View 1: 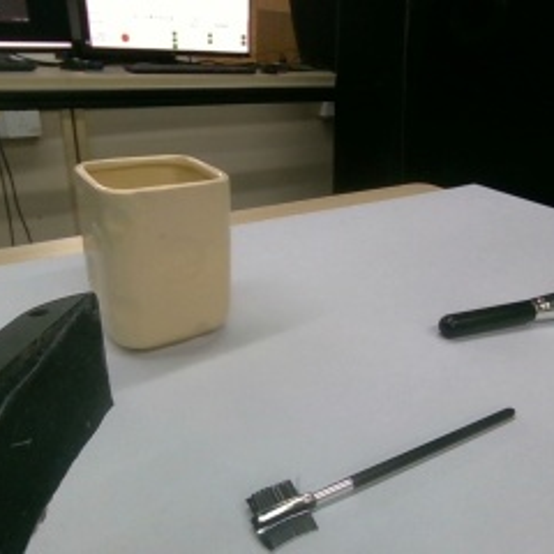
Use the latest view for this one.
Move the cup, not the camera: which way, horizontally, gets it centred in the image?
right
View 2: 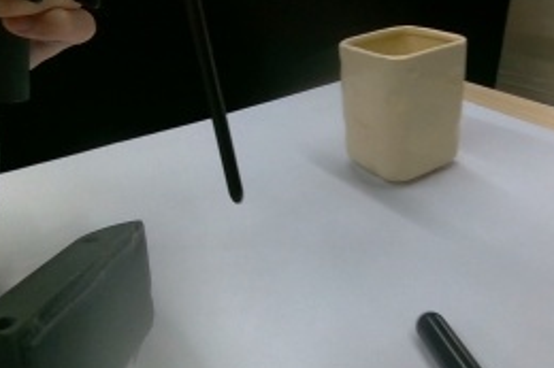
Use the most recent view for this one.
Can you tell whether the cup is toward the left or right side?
right
